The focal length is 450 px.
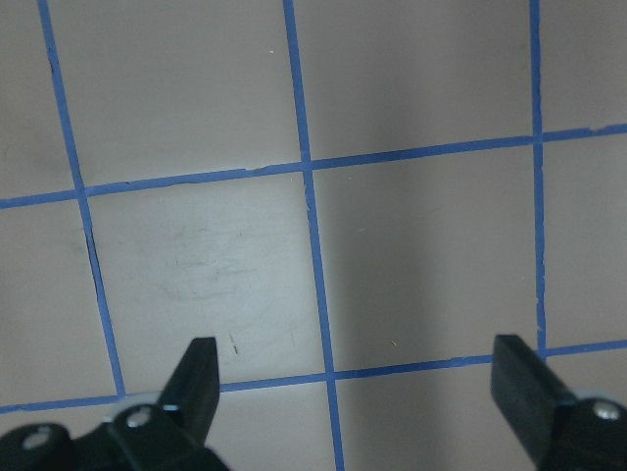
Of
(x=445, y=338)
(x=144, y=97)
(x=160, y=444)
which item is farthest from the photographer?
(x=445, y=338)

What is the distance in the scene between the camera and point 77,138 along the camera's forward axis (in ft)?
1.542

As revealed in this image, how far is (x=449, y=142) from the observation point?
475 mm

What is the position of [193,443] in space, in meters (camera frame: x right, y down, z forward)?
(-0.024, 0.040, 0.087)

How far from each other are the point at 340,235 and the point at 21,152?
0.345 metres

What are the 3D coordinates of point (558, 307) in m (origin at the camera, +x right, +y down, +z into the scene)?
(0.263, 0.079, 0.493)

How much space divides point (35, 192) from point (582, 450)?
0.528m

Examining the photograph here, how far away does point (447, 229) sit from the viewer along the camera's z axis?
1.588 feet

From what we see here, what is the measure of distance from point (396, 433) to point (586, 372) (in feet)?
0.726

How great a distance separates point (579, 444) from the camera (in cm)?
9.1

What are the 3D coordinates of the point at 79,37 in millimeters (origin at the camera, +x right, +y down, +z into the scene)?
(-241, -199, 458)

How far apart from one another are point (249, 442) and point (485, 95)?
0.456 metres

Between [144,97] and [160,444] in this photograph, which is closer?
[160,444]

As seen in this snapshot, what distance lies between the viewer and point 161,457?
84 millimetres

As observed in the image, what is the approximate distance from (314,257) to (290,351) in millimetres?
108

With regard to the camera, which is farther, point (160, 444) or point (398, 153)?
point (398, 153)

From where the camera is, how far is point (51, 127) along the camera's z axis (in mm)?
468

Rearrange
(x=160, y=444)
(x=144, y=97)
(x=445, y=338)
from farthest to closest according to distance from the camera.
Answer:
(x=445, y=338)
(x=144, y=97)
(x=160, y=444)

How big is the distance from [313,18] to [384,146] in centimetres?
14.9

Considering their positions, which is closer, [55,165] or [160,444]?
[160,444]

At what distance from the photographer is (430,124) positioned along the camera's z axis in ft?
1.554

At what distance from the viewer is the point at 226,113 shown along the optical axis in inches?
18.41

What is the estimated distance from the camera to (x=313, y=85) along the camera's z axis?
0.467 m
